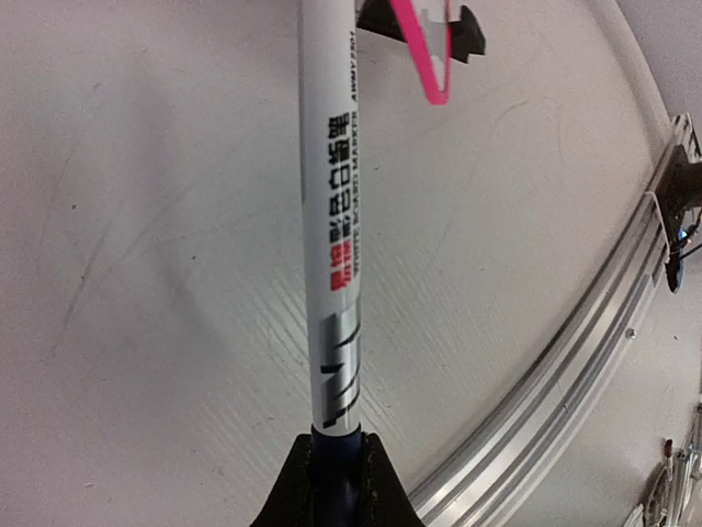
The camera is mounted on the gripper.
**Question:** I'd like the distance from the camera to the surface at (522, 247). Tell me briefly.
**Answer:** The scene depth at the surface at (522, 247) is 24.7 centimetres.

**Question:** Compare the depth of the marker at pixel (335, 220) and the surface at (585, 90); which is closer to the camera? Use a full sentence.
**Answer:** The marker at pixel (335, 220) and the surface at (585, 90) differ in depth, and the closer of them is the marker at pixel (335, 220).

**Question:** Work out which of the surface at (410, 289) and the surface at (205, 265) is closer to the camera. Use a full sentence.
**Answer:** Depth-wise, of the surface at (410, 289) and the surface at (205, 265), the nearer is the surface at (205, 265).

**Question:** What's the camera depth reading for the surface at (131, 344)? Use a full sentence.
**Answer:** The camera is separated from the surface at (131, 344) by 15.1 centimetres.

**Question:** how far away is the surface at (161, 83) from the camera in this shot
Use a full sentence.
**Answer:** Along the camera's viewing axis, the surface at (161, 83) is 15.8 centimetres out.

